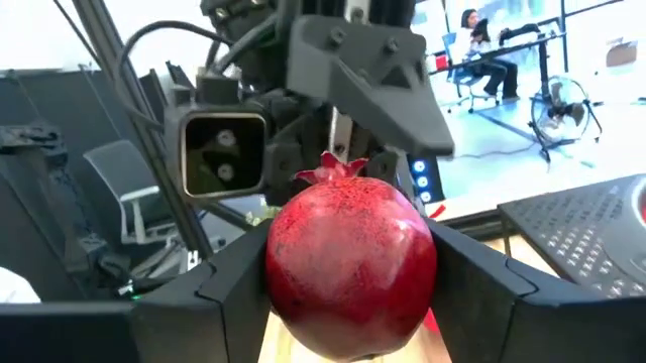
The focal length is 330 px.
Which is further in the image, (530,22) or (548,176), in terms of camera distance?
(530,22)

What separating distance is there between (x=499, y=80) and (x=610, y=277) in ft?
13.44

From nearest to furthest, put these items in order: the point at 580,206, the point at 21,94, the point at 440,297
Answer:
the point at 440,297 < the point at 580,206 < the point at 21,94

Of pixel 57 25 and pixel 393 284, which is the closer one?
pixel 393 284

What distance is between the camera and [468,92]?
3.87m

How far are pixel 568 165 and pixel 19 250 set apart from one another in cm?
356.7

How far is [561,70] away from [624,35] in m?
0.67

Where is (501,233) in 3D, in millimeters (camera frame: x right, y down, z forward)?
(312, 94, 564)

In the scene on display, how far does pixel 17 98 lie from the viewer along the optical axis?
227.4 centimetres

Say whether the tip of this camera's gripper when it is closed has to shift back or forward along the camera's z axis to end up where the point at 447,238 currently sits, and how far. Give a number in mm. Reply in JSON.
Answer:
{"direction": "back", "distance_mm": 22}

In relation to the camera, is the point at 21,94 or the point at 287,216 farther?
the point at 21,94

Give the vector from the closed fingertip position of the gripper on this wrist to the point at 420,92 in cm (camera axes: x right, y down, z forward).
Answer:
(2.4, -4.8, 0.3)

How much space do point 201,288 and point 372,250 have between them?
36mm

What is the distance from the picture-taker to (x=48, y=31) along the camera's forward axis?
271.6 cm

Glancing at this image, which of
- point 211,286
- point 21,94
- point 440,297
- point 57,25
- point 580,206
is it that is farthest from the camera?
point 57,25

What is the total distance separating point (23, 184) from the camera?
71.00 inches

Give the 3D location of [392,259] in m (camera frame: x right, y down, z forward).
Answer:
(0.016, 0.018, 0.073)

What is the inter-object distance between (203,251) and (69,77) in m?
2.77

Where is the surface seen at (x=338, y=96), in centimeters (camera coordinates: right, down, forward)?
(0.6, -3.0, 11.9)

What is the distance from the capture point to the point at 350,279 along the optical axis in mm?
71

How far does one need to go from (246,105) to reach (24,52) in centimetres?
348.1

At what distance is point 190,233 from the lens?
0.61 metres

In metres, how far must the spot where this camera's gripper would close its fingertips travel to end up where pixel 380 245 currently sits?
0.04

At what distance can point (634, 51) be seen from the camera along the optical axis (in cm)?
368.4

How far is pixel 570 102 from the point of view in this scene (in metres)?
2.64

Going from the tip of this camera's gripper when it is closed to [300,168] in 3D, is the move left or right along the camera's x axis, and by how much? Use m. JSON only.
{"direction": "left", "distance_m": 0.021}

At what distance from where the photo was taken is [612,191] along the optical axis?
374mm
